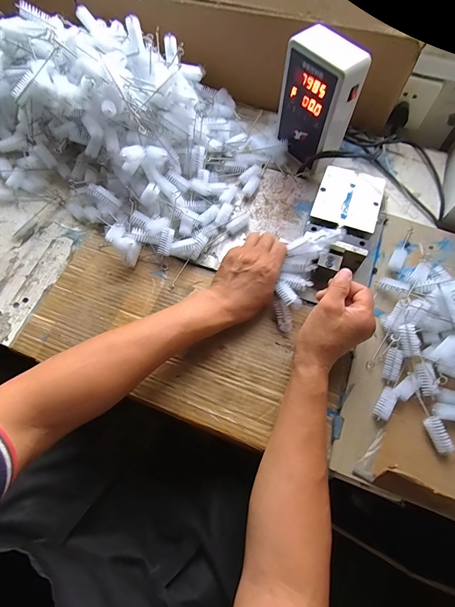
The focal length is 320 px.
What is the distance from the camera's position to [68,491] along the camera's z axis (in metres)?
0.477

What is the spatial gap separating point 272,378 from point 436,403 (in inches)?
8.04

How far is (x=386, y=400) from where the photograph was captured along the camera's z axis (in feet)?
1.337

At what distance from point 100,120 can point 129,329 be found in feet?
1.139

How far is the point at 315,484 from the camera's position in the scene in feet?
1.103

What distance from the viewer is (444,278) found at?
45.4 centimetres

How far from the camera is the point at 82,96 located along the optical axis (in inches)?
17.81

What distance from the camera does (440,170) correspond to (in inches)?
23.20

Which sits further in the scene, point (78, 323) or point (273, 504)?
point (78, 323)

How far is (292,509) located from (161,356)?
212 millimetres

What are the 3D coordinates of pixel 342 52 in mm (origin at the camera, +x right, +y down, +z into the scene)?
(156, -340, 435)

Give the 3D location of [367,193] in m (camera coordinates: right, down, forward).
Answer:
(0.219, -0.171, 0.501)

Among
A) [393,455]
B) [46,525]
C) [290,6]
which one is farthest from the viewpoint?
[290,6]

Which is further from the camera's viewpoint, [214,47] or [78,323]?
[214,47]

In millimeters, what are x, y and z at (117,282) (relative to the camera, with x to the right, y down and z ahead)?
(-171, -33, 499)

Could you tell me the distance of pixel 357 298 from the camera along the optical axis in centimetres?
39.8

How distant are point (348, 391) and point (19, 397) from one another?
1.222ft

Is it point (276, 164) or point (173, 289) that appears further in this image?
point (276, 164)

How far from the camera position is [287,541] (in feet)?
1.027

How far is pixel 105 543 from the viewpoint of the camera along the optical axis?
0.440 meters

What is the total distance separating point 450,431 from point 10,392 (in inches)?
19.49

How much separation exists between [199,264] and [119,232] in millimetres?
126

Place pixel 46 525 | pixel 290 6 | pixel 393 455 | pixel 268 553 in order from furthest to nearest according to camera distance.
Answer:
pixel 290 6
pixel 46 525
pixel 393 455
pixel 268 553
